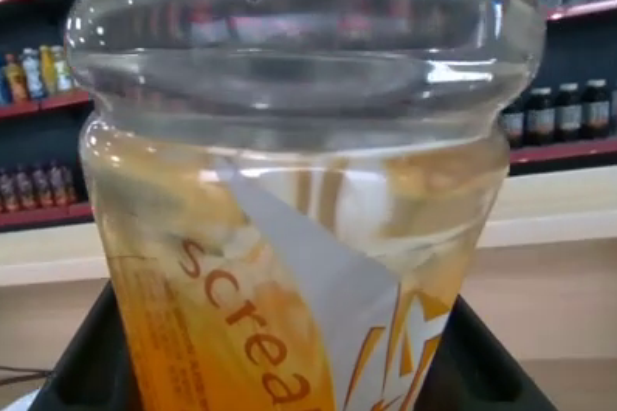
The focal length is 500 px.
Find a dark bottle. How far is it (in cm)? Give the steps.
Position in the image: (538, 137)
Edge pixels: (539, 145), (541, 89)
Span in pixels = sqrt((541 - 539)^2 + (145 - 89)^2) = 56 px
Real span ≈ 17.4 cm
Depth = focal length * real span / span in pixels = 500 * 17.4 / 56 = 155.4 cm
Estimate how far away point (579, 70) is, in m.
1.653
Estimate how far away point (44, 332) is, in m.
0.564
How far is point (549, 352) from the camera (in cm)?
46.9
